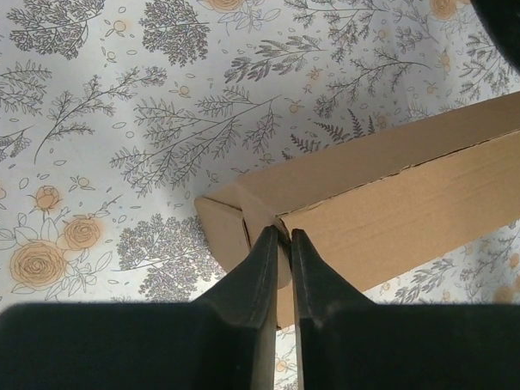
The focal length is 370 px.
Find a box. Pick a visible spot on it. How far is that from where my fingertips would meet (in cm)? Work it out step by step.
Where the fingertips would meet: at (287, 234), depth ~ 14.9 cm
Box: at (399, 194), depth ~ 20.5 cm
Forward = object depth - fingertip depth = 20.5 - 14.9 = 5.6 cm
Right of the fingertips ~ 6.1 cm
Down from the fingertips ~ -1.5 cm
Distance = sqrt(forward**2 + right**2 + down**2) = sqrt(5.6**2 + 6.1**2 + (-1.5)**2) = 8.4 cm
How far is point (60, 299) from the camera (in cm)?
31.3
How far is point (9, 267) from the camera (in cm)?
29.6
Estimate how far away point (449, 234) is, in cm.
22.3
